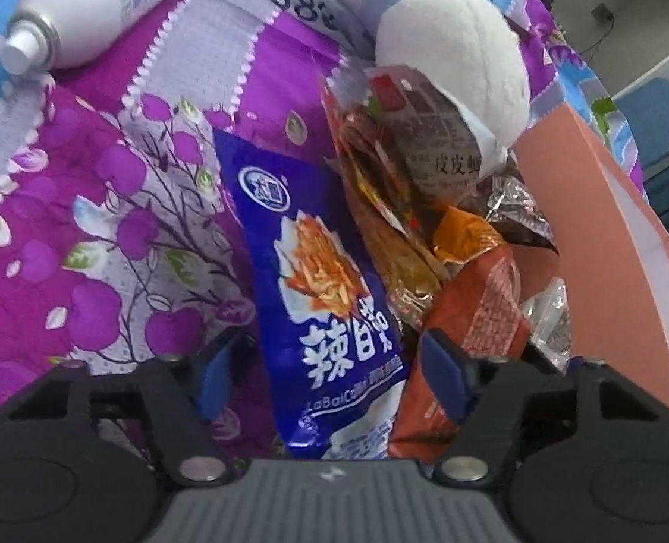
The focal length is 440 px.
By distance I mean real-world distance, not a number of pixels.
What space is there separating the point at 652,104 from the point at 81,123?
199.1 centimetres

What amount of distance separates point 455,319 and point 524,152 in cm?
23.1

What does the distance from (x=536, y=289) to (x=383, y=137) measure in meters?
0.151

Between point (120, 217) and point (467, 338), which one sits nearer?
point (120, 217)

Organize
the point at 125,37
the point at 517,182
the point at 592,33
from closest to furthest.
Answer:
the point at 125,37, the point at 517,182, the point at 592,33

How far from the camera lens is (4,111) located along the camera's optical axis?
0.147 metres

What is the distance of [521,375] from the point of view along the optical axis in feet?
0.311

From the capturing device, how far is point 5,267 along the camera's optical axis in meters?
0.127

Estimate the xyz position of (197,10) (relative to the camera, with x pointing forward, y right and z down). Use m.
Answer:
(0.247, -0.092, -0.171)

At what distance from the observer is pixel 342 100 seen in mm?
302

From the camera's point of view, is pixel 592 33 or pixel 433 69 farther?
pixel 592 33

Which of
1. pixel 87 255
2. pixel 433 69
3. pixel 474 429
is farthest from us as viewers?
pixel 433 69

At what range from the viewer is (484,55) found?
246 millimetres

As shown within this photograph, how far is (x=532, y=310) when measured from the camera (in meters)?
0.204

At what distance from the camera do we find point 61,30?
144mm

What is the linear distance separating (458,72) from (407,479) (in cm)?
25.7

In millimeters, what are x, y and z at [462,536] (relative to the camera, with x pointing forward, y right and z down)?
(48, 16, 34)

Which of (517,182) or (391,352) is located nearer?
(391,352)

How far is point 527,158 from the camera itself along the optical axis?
34.6 centimetres

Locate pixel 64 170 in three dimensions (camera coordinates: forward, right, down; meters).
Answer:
(0.154, -0.110, -0.039)

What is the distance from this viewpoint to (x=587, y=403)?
0.250 feet

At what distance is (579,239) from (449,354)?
0.710 ft

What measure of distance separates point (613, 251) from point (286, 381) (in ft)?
0.765
